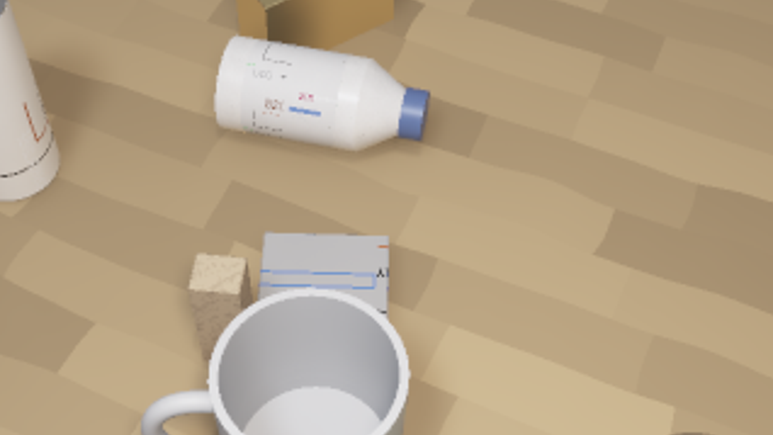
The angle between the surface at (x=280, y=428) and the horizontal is 0 degrees.
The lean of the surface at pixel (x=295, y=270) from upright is 90 degrees.
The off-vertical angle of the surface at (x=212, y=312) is 0 degrees.
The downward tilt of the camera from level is 53 degrees.
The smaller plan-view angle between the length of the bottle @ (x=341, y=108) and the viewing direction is 80 degrees.
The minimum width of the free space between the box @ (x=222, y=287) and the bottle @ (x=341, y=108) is 0.120 meters.
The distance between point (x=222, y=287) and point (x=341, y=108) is 0.150 meters.
